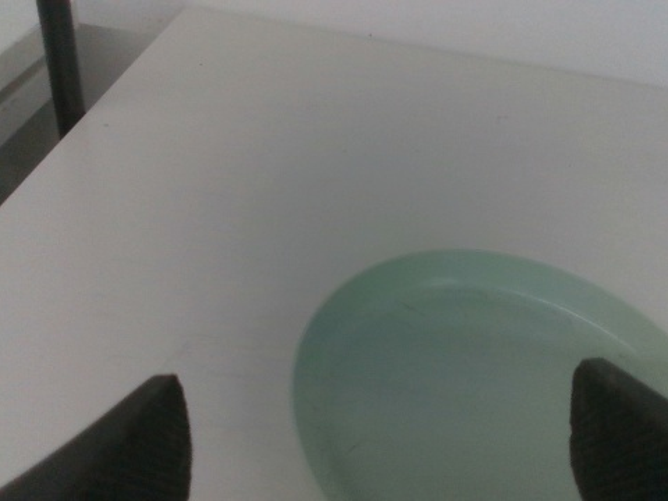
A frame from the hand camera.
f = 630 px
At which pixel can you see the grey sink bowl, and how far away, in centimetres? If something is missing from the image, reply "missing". missing
Check whether the distance from the camera to the dark post exceeds 20 cm. If something is missing from the image, reply "missing". Yep.
